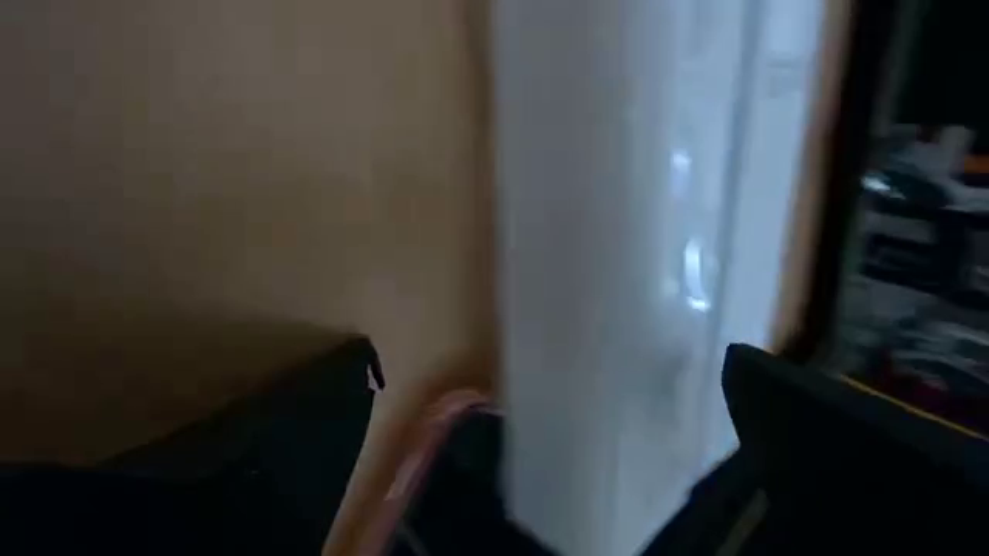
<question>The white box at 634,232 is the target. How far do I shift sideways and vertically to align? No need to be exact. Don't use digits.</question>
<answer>Right by two centimetres and up by three centimetres.</answer>
